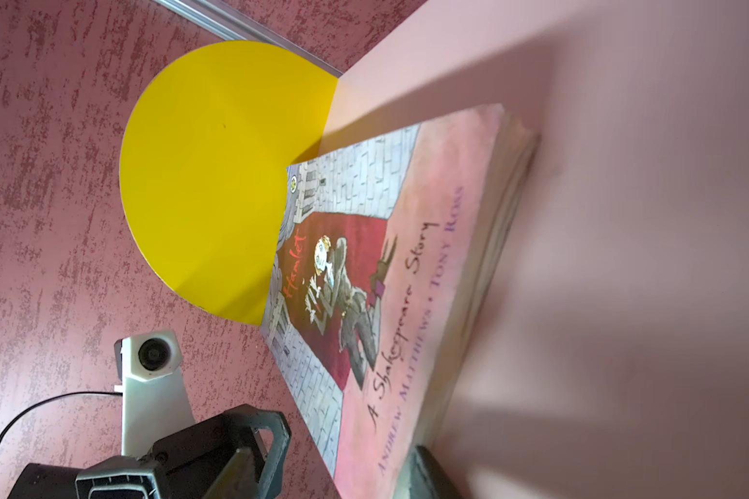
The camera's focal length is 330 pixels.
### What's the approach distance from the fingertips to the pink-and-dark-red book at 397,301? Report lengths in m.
0.04 meters.

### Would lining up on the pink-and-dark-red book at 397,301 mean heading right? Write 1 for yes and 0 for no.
1

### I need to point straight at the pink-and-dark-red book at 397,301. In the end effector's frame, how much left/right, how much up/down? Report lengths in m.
Right: 0.03 meters, up: 0.03 meters.

